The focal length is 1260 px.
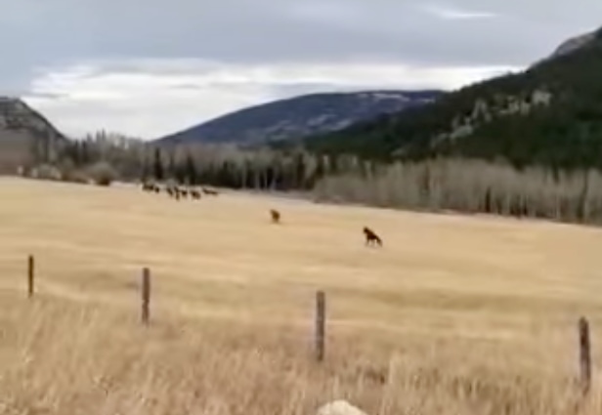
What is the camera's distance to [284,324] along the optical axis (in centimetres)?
2566

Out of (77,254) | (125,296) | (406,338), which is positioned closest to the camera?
(406,338)

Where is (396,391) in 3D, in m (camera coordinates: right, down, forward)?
(0.82, 1.58, 10.80)

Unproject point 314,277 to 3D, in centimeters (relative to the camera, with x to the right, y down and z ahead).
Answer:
(51, 272, 4853)

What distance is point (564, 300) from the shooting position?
144ft

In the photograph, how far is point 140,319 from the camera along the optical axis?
19531 millimetres

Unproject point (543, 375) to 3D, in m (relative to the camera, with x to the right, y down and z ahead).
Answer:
(2.92, 2.02, 15.12)

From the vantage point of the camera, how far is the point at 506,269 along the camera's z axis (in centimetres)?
6041

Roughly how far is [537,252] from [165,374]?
67.1 metres

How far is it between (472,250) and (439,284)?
26132mm

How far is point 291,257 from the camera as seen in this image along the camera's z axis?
60.7 metres

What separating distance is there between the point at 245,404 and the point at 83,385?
1.21 metres

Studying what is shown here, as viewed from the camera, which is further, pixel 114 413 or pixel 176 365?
pixel 176 365

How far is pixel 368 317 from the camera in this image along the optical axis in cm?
3319

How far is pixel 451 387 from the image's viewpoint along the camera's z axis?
12.8 metres

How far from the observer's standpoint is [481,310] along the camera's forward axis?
129 feet

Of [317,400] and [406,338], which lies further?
[406,338]

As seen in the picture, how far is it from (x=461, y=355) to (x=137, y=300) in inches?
572

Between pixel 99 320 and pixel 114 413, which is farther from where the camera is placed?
pixel 99 320

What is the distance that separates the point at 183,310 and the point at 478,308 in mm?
13602

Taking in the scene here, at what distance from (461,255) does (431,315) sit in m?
33.2

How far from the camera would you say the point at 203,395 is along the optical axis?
9.36 meters

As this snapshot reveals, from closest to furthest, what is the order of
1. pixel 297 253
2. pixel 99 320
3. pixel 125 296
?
pixel 99 320
pixel 125 296
pixel 297 253
